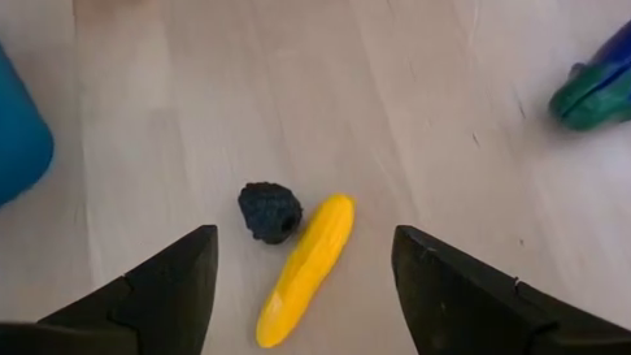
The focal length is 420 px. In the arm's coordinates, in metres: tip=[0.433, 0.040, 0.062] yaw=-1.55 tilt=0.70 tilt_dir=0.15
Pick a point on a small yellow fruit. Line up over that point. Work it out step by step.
Small yellow fruit: pixel (313, 258)
Going straight down, the gripper lands at: (312, 267)
Error right in the image ≈ 0.001 m
Error up in the image ≈ 0.004 m
Image right, in the arm's axes = (cos(yaw), sin(yaw)) = (cos(-1.55), sin(-1.55)) = (0.021, -1.000)
Image up, in the arm's axes = (-sin(yaw), cos(yaw)) = (1.000, 0.021)
Move = error right × image right + error up × image up = 0.001 × (0.021, -1.000) + 0.004 × (1.000, 0.021) = (0.004, -0.001) m
New position = tip + move = (0.433, 0.040) + (0.004, -0.001) = (0.437, 0.039) m
Length of the move = √(0.004² + (-0.001)²) = 0.004 m
Lined up already (within 0.02 m)? 0.004 < 0.02, so yes
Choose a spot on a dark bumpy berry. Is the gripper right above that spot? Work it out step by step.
Dark bumpy berry: pixel (270, 206)
Going straight down, the gripper lands at: (312, 267)
Error right in the image ≈ -0.015 m
Error up in the image ≈ 0.022 m
Image right, in the arm's axes = (cos(yaw), sin(yaw)) = (cos(-1.55), sin(-1.55)) = (0.021, -1.000)
Image up, in the arm's axes = (-sin(yaw), cos(yaw)) = (1.000, 0.021)
Move = error right × image right + error up × image up = -0.015 × (0.021, -1.000) + 0.022 × (1.000, 0.021) = (0.022, 0.015) m
New position = tip + move = (0.433, 0.040) + (0.022, 0.015) = (0.455, 0.055) m
Length of the move = √(0.022² + 0.015²) = 0.027 m
Lined up (within 0.02 m)? 0.027 ≥ 0.02, so no
